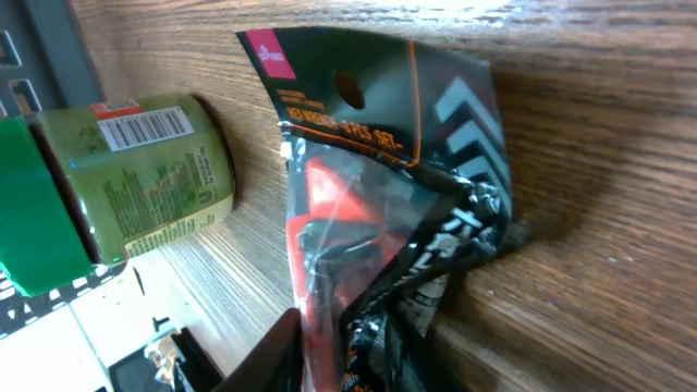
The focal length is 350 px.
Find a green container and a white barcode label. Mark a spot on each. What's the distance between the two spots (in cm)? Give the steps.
Green container: at (136, 157), depth ≈ 13.0 cm
White barcode label: at (132, 131), depth ≈ 13.3 cm
Offset across the image ≈ 1.1 cm
Depth offset = 13.3 - 13.0 = 0.3 cm
Distance = √(offset across the image² + depth offset²) = √(1.1² + 0.3²) = 1.1 cm
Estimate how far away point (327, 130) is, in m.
0.089
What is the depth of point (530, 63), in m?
0.058
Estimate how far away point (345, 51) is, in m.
0.068
